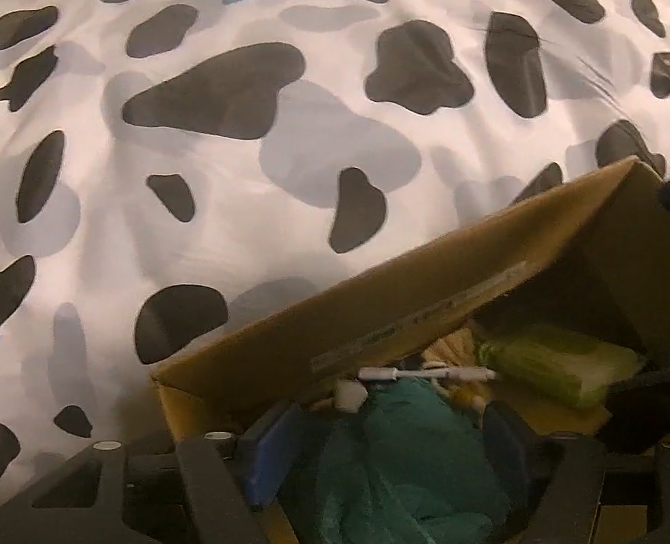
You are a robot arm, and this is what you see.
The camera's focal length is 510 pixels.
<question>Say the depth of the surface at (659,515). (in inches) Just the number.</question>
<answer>2.5</answer>
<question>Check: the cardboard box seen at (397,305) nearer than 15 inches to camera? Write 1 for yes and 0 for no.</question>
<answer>1</answer>
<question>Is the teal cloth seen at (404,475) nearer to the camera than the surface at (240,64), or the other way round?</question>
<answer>teal cloth seen at (404,475)</answer>
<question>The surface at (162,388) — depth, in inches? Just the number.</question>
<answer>7.5</answer>
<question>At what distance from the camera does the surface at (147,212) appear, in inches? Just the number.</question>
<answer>9.4</answer>
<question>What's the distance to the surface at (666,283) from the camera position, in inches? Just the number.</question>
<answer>9.2</answer>
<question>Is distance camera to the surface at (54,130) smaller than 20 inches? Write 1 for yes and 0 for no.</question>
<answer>1</answer>
